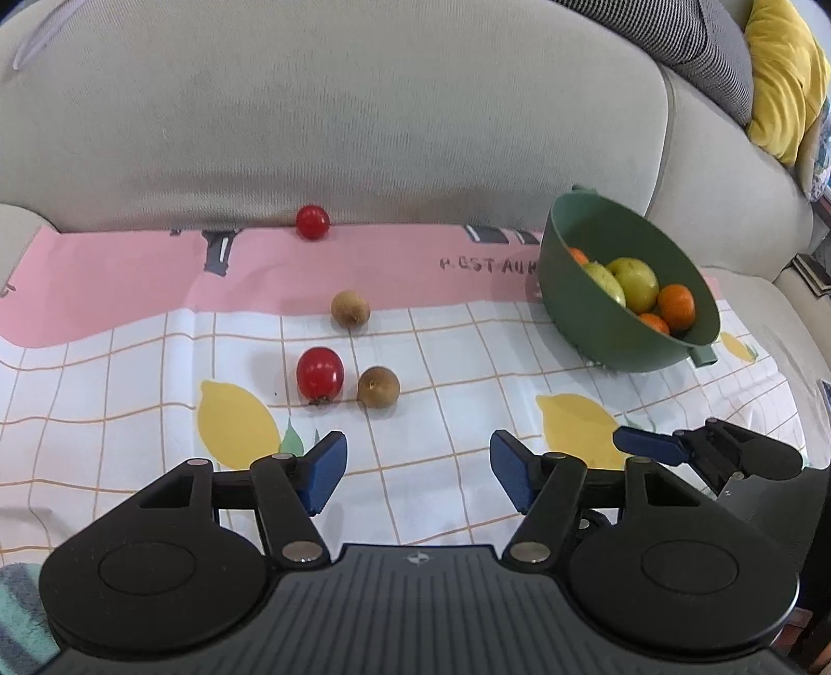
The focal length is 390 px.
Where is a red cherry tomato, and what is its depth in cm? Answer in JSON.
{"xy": [320, 374], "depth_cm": 23.2}
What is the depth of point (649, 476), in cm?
8.1
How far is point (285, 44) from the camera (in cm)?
24.9
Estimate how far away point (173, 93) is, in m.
0.237
